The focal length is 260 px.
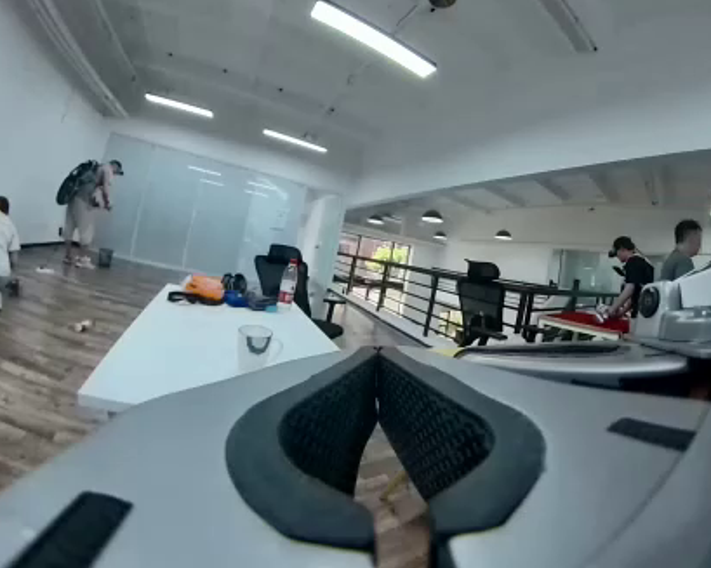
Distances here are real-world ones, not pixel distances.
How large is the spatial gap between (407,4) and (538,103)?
1.768m

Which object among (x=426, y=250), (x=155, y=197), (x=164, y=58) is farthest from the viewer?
(x=426, y=250)

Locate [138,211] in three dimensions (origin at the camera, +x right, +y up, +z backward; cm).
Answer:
(-417.9, 115.3, -414.4)

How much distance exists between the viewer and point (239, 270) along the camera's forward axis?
5208 mm

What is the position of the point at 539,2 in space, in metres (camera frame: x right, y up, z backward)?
(1.533, 2.227, -1.046)

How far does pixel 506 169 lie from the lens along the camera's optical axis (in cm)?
237.6

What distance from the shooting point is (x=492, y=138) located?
2.488 m

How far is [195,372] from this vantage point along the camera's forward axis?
1.805 feet

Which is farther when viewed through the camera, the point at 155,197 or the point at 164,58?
the point at 155,197

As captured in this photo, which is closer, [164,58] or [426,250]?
[164,58]

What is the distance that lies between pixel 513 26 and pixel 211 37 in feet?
13.500

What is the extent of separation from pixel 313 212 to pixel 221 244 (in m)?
2.155

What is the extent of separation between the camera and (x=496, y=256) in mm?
4969

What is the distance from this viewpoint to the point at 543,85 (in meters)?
1.827

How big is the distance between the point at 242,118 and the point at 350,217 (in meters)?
3.232

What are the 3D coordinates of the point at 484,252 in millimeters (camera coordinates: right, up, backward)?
(2705, 577, -5149)

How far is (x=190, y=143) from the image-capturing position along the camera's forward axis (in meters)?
4.283

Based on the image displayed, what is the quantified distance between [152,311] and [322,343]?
1.861 feet

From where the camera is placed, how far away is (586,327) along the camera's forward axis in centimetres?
174.3

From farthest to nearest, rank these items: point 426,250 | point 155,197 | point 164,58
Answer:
point 426,250 → point 155,197 → point 164,58

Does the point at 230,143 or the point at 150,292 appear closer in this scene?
the point at 150,292

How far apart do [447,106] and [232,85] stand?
3788mm

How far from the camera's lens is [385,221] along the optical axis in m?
5.588
